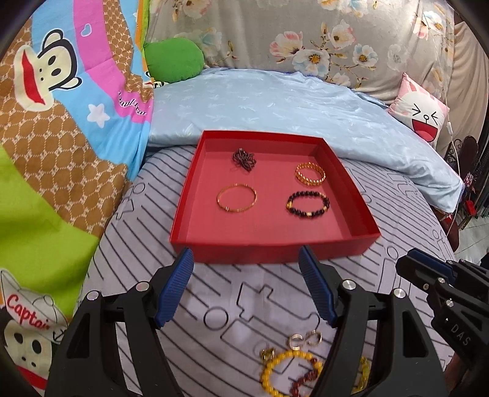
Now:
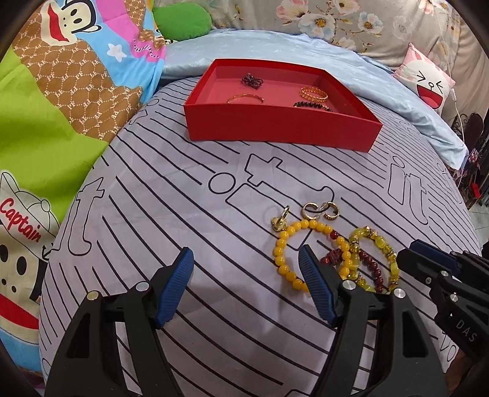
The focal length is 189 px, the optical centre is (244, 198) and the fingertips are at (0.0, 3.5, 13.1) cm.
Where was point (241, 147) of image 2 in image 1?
[232, 273]
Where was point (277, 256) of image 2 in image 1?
[264, 381]
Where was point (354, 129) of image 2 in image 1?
[349, 244]
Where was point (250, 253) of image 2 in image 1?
[243, 378]
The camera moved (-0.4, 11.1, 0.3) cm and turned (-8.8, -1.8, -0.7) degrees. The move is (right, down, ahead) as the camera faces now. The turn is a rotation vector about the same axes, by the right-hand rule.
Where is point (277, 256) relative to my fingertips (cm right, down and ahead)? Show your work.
In image 1: (264, 381)
Lens distortion: too large to triangulate
Estimated depth ≈ 13.5 cm
Right of the camera ≈ 2.5 cm
Down from the camera ≈ 4.3 cm
From the fingertips = (right, down, depth) − fingertips = (2.5, 4.3, 13.5) − (0.0, 3.5, 13.1) = (2.5, 0.8, 0.4) cm
Between the fingers? maybe
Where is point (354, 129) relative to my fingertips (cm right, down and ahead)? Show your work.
In image 1: (349, 244)
Lens distortion: too large to triangulate
Estimated depth ≈ 18.9 cm
Right of the camera ≈ 13.3 cm
Down from the camera ≈ -8.4 cm
From the fingertips = (right, down, depth) − fingertips = (13.3, -8.4, 18.9) − (0.0, 3.5, 13.1) = (13.3, -11.9, 5.8) cm
Between the fingers? no
